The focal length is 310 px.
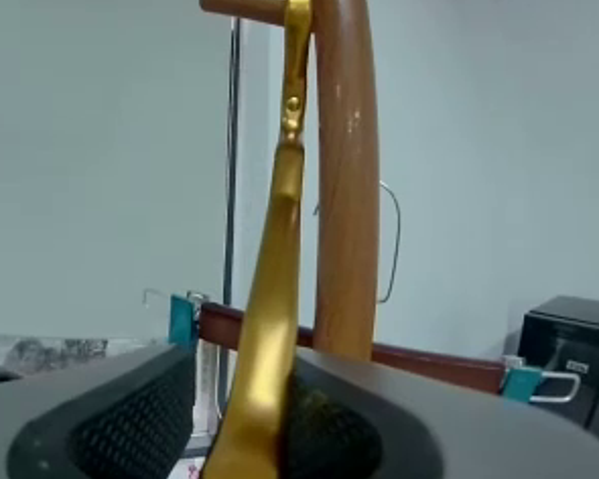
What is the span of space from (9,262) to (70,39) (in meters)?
0.68

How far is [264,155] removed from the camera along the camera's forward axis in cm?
75.7

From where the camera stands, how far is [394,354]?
189 mm

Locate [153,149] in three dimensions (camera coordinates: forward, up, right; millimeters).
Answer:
(782, 258, -412)

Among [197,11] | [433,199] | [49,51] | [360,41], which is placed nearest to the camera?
[360,41]

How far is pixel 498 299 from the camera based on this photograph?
124.6 cm

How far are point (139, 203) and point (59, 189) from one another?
228 millimetres

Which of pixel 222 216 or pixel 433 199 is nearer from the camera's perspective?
pixel 222 216

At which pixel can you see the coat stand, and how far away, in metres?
(340, 94), 0.157 metres

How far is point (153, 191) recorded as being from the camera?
79.4 cm

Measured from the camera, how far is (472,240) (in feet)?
4.04

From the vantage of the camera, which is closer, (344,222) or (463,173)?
(344,222)

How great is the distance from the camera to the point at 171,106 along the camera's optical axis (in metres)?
0.80

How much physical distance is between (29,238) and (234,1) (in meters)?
0.83

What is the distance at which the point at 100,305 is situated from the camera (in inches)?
29.03

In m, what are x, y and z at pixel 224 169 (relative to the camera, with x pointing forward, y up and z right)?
(0.905, 0.215, -0.226)

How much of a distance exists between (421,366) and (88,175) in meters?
0.85

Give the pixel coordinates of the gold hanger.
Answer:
(267, 275)

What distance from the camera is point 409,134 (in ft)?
3.26
